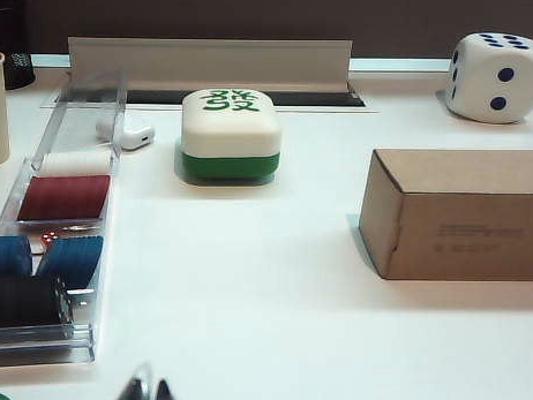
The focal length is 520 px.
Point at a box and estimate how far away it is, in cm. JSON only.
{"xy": [448, 213], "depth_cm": 32.6}
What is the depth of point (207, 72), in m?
0.693
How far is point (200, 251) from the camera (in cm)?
37.6
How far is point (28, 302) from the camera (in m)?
0.277
